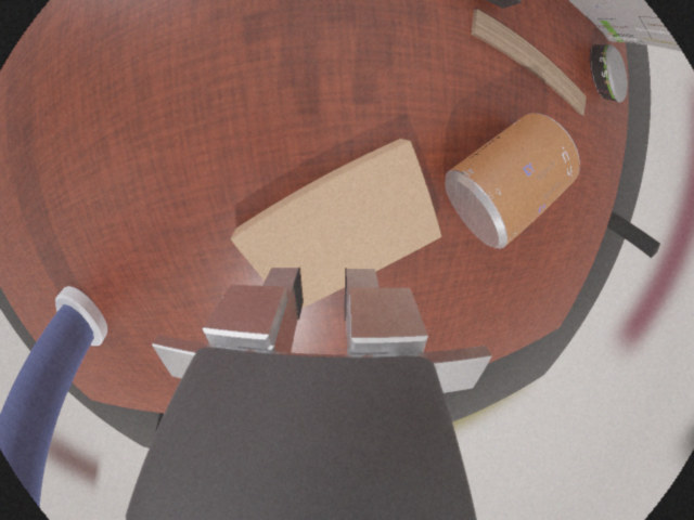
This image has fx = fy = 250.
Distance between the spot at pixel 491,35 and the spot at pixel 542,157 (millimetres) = 121
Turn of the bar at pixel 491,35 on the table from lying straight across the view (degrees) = 8
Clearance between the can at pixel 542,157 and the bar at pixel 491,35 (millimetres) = 60
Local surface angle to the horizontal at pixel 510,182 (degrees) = 40
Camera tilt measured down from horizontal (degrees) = 57
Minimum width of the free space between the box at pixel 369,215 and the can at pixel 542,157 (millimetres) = 18
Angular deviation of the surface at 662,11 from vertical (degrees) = 0
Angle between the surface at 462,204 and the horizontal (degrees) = 90
